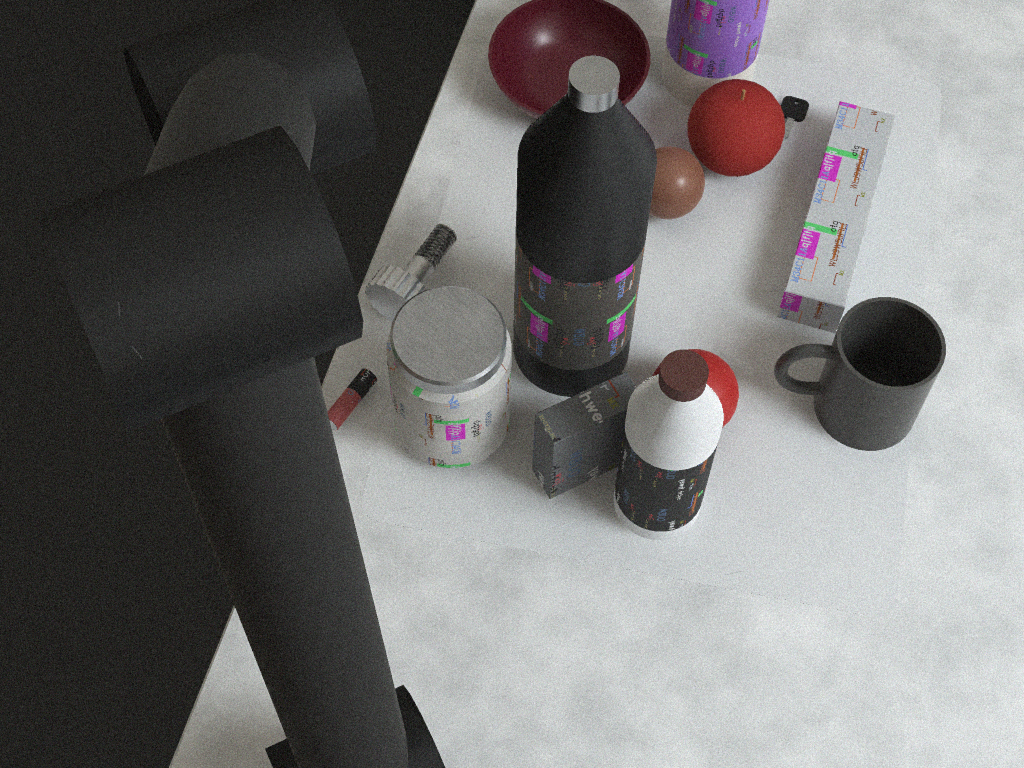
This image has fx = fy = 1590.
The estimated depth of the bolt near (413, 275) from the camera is 1.19 meters.
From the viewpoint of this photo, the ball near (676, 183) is 1.21 meters away.
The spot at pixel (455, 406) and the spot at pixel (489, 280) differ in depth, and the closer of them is the spot at pixel (455, 406).
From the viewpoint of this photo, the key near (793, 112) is 1.31 meters away.
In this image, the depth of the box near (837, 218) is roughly 1.22 meters.
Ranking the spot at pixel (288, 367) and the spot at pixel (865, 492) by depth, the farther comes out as the spot at pixel (865, 492).
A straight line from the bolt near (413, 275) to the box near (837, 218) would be 0.33 meters long.
